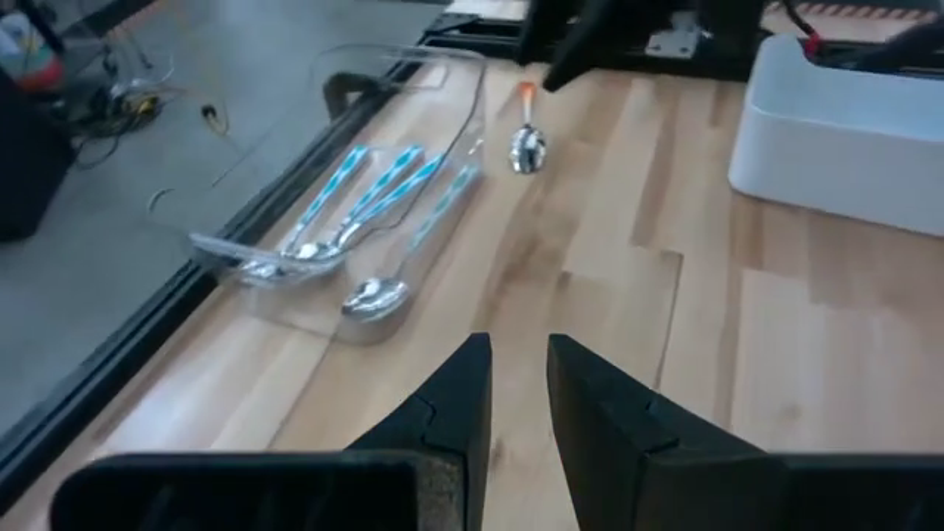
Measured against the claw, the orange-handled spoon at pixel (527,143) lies right.
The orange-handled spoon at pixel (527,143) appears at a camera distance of 489 millimeters.
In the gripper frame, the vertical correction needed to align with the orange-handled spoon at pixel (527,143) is 10 millimeters up.
